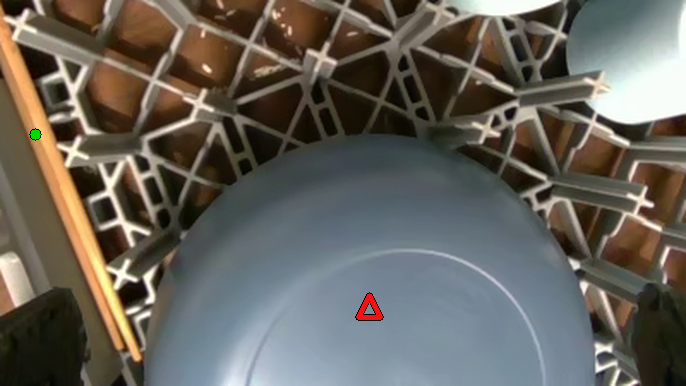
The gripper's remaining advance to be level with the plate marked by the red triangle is 8.8 cm.
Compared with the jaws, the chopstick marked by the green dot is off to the left.
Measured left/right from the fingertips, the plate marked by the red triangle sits 0.8 cm to the right.
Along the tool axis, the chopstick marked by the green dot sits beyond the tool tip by 18.3 cm.
